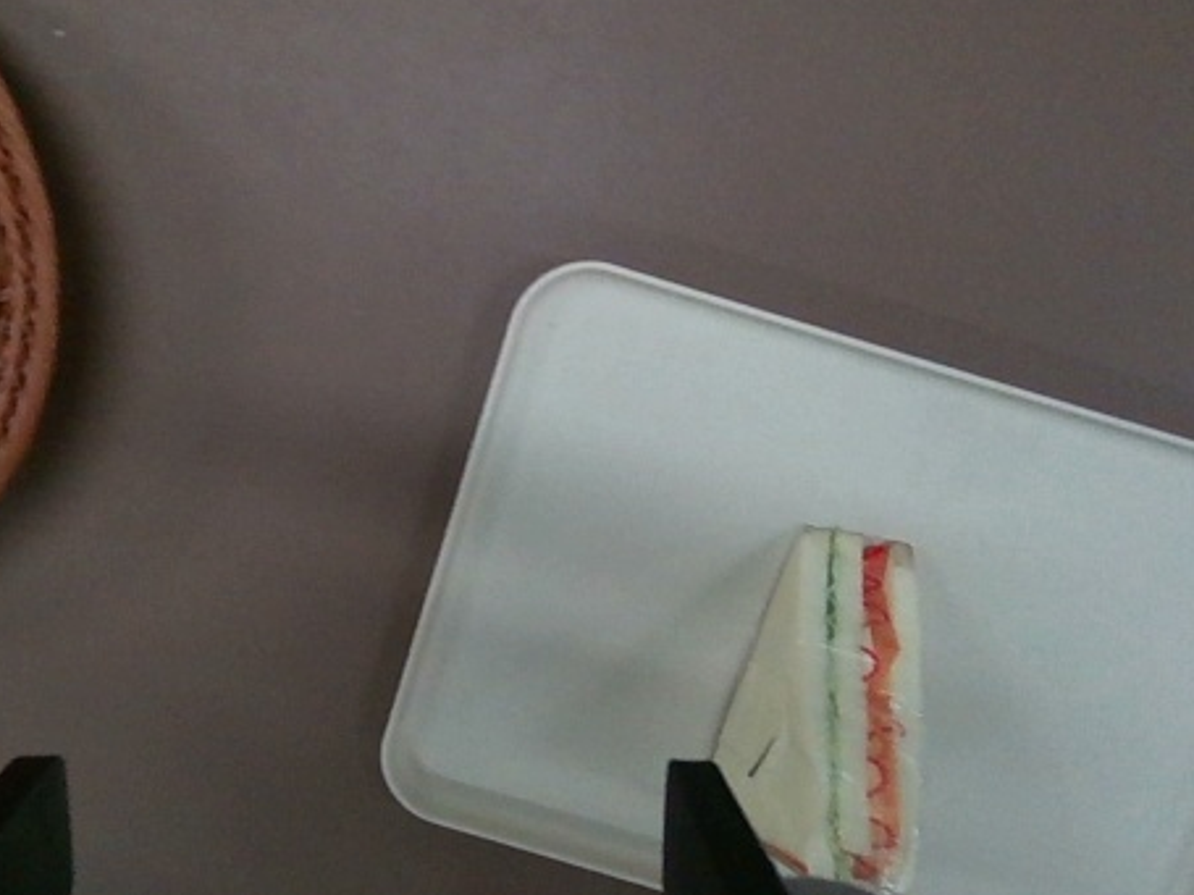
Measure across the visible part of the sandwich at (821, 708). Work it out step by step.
Actual span ≈ 8.2 cm
Edges: (729, 701), (920, 716)
Span in pixels = √((920 − 729)² + (716 − 701)²) = 192 px
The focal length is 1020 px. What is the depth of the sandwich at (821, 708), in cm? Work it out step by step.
Depth = focal length × actual span ÷ span in pixels = 1020 × 8.2 ÷ 192 = 43.6 cm
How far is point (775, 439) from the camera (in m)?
0.443
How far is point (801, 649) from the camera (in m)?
0.415
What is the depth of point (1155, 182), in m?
0.415
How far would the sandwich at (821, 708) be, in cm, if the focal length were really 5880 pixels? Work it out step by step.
Depth = focal length × actual span ÷ span in pixels = 5880 × 8.2 ÷ 192 = 251.1 cm
